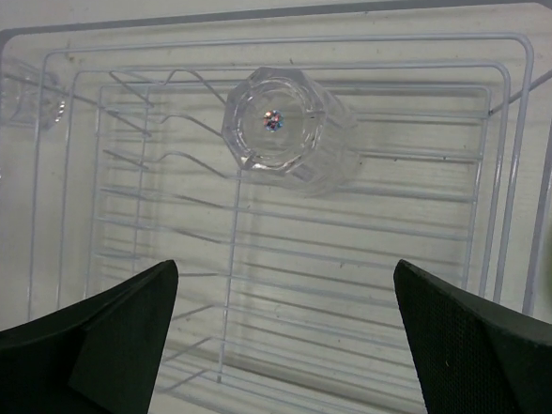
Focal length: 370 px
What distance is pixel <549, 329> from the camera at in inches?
~3 inches
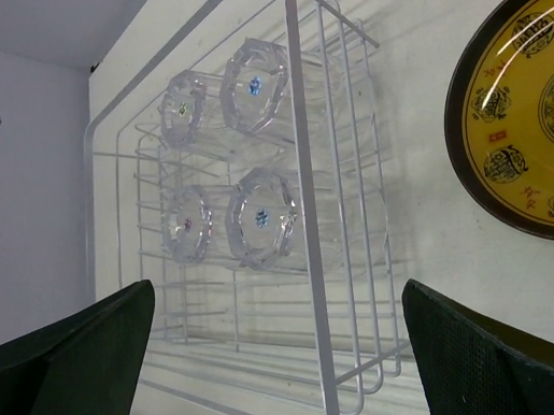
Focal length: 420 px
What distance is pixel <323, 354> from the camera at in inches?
~9 inches
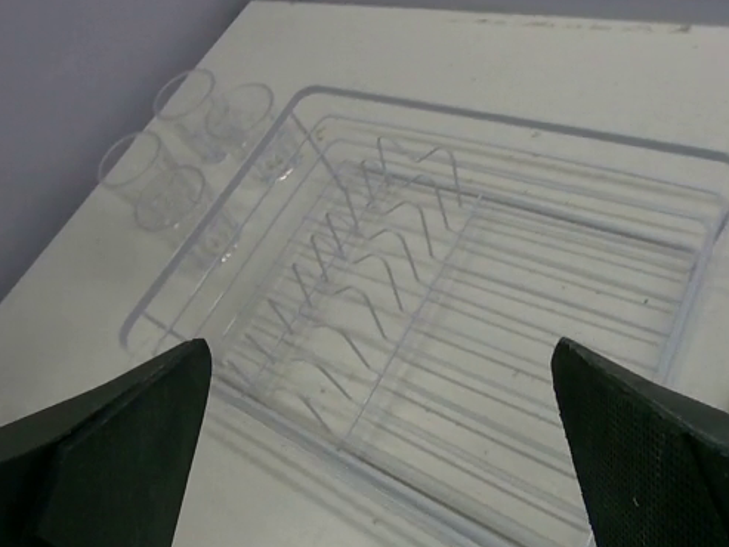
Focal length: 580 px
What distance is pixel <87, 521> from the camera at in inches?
~4 inches
